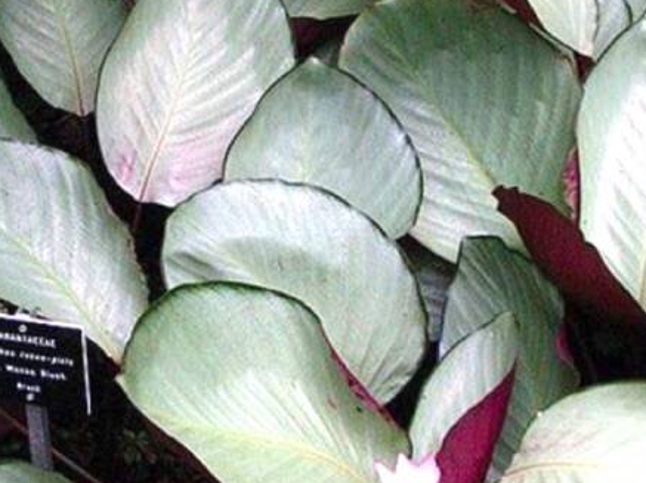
How far is the metal stake seen at [39, 436] from where the picture was taken (m)?
1.75 meters.
What depth would a depth sensor at the camera report for the plant label stake seen at [28, 368] (m)?
1.70 meters.
I'd like to know the distance between the plant label stake seen at [28, 368] and the pink flower seen at [410, 479]. Give it in m.
0.29 meters.
